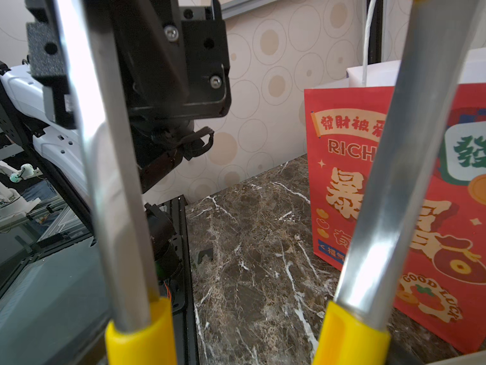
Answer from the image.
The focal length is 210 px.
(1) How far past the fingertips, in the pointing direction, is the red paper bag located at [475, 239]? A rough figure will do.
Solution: 3 inches
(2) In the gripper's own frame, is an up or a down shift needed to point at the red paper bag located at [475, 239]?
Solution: Down
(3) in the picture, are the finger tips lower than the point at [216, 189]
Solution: Yes
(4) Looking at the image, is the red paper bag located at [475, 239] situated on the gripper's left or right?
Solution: Right
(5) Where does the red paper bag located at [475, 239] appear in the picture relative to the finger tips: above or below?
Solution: Above
